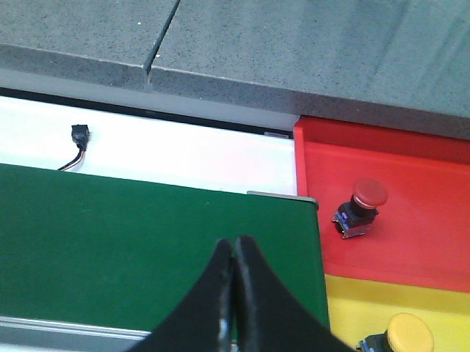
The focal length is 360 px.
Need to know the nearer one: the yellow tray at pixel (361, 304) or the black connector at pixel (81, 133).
the yellow tray
